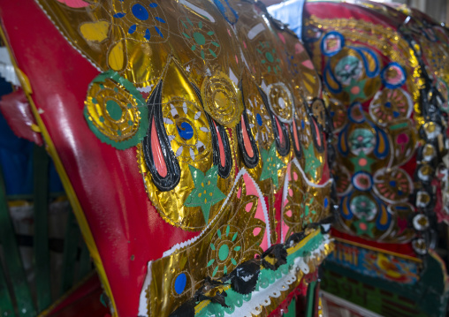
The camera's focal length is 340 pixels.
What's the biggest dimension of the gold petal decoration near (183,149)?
11.4 inches

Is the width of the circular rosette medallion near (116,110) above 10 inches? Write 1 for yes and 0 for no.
0

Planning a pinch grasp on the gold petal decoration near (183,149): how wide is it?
6.3 inches

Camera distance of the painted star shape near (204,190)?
23.1 inches

